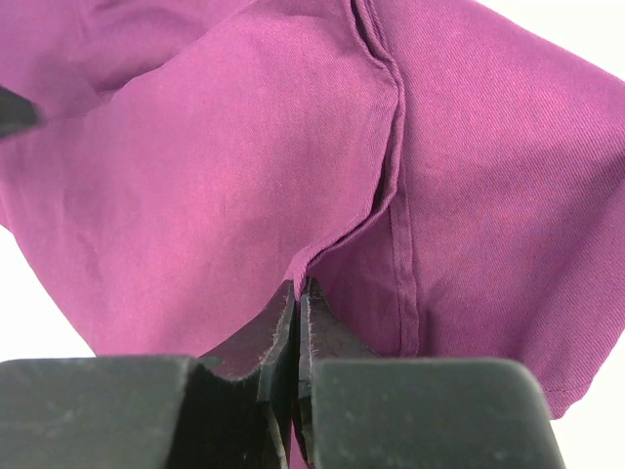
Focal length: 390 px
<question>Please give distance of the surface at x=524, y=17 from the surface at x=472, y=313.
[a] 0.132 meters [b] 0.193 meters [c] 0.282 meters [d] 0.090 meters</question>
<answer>a</answer>
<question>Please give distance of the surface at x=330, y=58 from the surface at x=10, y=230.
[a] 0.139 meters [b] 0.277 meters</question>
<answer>b</answer>
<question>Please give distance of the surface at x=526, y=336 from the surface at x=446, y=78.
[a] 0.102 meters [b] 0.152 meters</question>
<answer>a</answer>
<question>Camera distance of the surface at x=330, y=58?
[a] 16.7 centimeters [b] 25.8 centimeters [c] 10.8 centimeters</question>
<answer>a</answer>
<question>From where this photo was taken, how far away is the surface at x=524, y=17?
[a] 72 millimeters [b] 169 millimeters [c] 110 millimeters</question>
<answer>b</answer>
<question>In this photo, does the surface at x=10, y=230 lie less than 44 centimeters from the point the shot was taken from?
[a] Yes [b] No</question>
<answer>a</answer>
